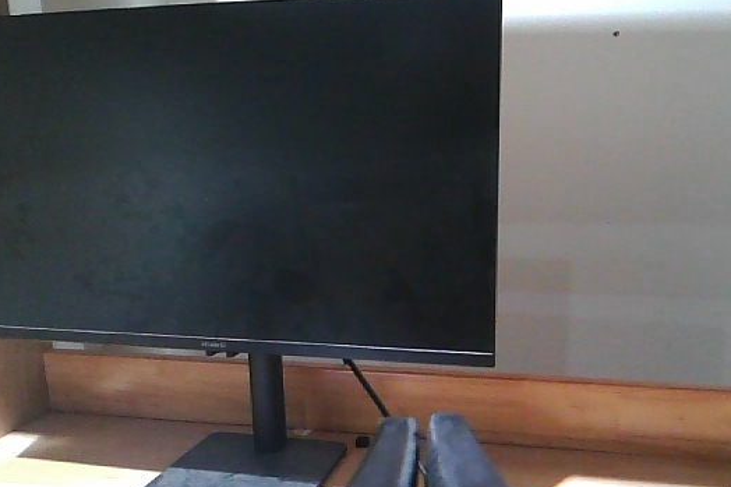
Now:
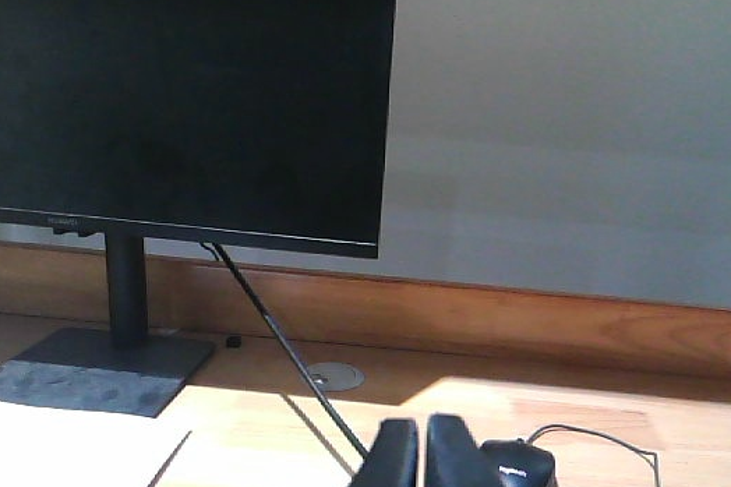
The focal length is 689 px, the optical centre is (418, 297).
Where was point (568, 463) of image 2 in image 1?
out of view
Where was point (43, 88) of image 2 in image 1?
[197, 231]
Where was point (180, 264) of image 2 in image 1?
[313, 370]
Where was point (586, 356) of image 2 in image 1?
[720, 450]
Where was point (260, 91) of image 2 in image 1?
[379, 220]
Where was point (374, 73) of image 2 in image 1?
[482, 197]
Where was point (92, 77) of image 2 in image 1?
[237, 219]
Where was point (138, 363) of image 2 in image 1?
[278, 468]
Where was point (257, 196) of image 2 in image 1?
[380, 313]
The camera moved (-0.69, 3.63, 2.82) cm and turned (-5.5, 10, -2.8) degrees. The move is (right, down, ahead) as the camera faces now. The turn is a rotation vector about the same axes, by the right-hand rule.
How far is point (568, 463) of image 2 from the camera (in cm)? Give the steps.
Same point in image 1: out of view, so can't triangulate
Depth ≈ 58.8 cm
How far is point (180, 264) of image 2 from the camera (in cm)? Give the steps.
Same point in image 1: (313, 370)
Lens distortion: small
Corrected for the turn = (313, 370) rotated by (5.5, -10, 2.8) degrees = (184, 297)
Disparity in y = 297 − 264 = 33 px
Pixels from centre = 297 − 297 = 0 px
Depth = (focal length × move down − pixels from centre × move ahead) / disparity = (689 × 3.63 − 0 × 2.82) / 33 = (2501.07 − 0) / 33 = 2501.07 / 33 = 75.8 cm
